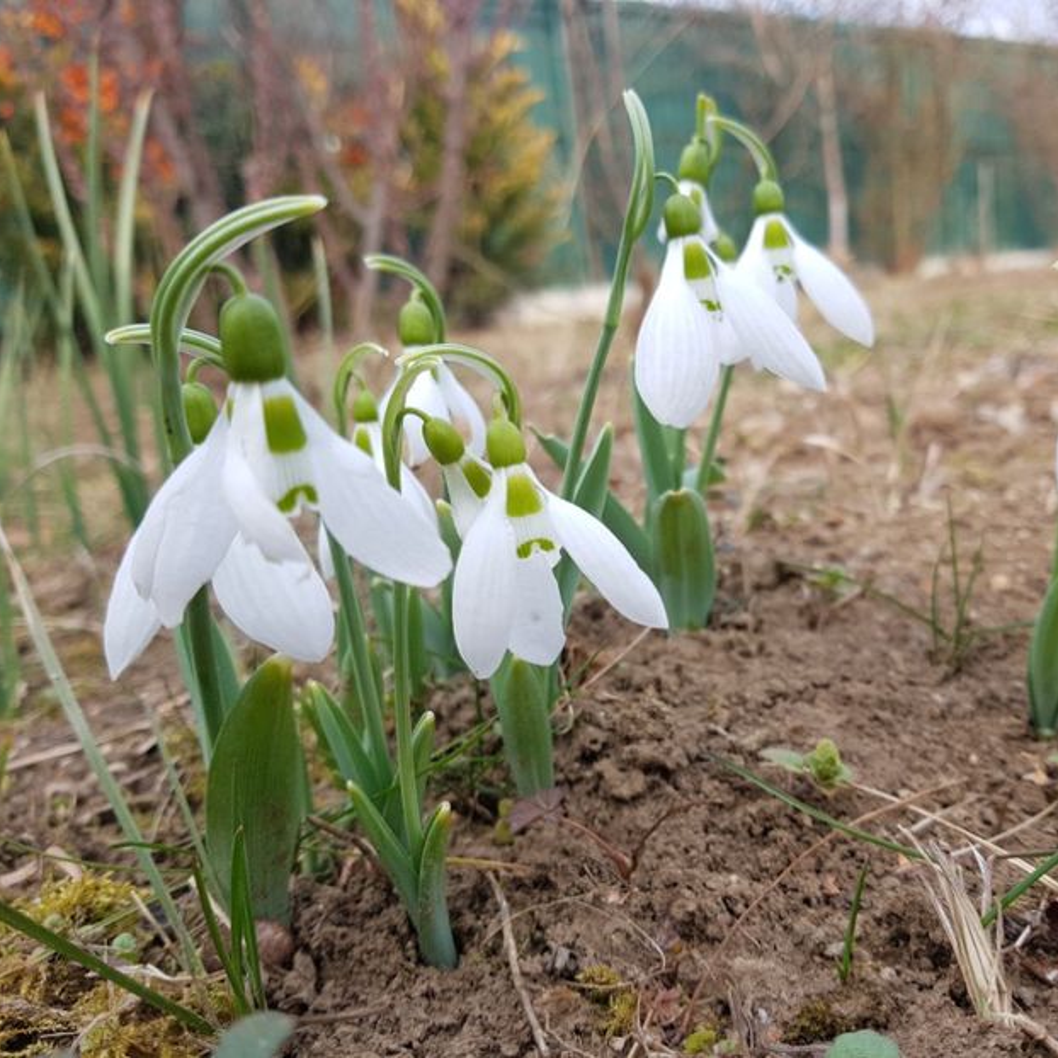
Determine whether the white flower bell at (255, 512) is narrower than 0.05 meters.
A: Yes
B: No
A
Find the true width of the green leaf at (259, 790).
0.011 meters
